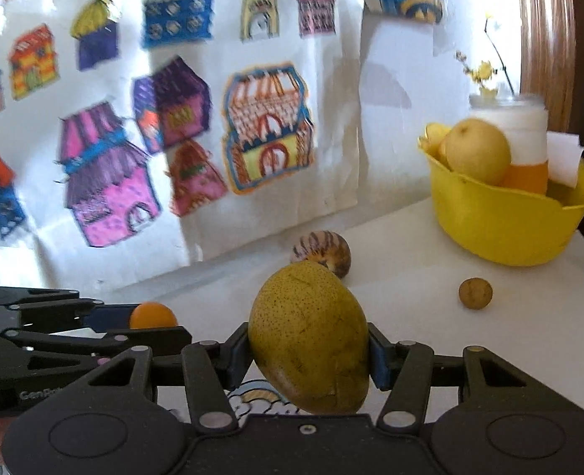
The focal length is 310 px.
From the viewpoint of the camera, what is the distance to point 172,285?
272 mm

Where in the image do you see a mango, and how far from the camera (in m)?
(309, 337), 0.105 m

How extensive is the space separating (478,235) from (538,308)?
9.0cm

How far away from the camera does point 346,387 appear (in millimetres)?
103

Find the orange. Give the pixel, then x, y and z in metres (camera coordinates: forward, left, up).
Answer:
[153, 315], at (0.180, 0.088, -0.048)

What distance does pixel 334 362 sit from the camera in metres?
0.10

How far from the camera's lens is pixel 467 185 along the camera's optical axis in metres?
0.22

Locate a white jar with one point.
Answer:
[513, 129]

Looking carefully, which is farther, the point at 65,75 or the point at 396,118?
the point at 396,118

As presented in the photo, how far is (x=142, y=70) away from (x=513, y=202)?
0.29 metres

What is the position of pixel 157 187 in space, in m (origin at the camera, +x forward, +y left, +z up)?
(0.228, 0.105, 0.039)

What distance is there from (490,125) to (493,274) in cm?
14.2

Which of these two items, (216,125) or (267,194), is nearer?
(216,125)

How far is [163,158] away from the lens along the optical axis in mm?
219

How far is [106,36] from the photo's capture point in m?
0.16

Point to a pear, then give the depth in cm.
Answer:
(476,150), 19.6 cm

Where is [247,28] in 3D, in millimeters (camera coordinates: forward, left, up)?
(205, 37, 165)

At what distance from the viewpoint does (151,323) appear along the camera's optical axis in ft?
0.58

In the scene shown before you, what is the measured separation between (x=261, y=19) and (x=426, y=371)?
0.26 meters

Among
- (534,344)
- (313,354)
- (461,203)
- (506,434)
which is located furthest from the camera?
(461,203)

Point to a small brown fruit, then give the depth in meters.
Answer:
(476,294), 0.217 meters

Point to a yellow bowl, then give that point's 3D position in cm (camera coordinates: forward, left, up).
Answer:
(509, 225), at (21.4, -17.9, 1.2)

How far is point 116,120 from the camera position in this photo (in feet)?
0.63
